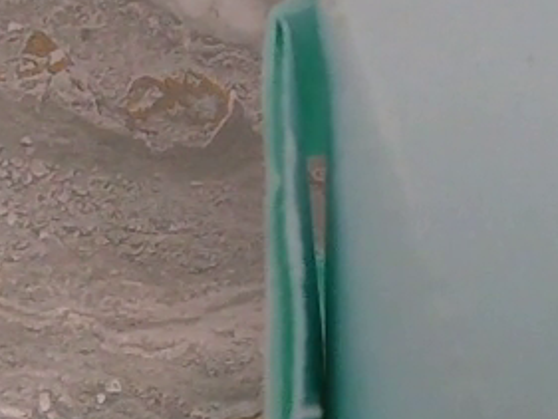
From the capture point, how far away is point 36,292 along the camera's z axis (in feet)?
0.53

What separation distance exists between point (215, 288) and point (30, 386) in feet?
0.14

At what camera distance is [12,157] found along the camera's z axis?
0.16 metres

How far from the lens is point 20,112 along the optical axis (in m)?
0.16

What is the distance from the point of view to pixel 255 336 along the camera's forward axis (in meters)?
0.17

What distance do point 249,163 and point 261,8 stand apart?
33 millimetres

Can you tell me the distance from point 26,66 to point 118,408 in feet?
0.24

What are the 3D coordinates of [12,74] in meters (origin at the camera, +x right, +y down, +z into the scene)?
(-0.053, -0.027, 0.159)

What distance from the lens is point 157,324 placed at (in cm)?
16.6

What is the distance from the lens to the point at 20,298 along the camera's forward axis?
0.16 m

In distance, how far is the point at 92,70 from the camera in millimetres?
162

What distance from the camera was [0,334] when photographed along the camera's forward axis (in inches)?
6.35

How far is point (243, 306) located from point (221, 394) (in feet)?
0.06

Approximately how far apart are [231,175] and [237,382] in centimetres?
4.4

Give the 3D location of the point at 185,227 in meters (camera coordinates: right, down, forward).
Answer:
(-0.019, 0.004, 0.166)

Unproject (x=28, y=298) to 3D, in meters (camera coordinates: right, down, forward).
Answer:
(-0.050, 0.018, 0.162)

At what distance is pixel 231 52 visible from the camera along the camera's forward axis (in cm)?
16.6
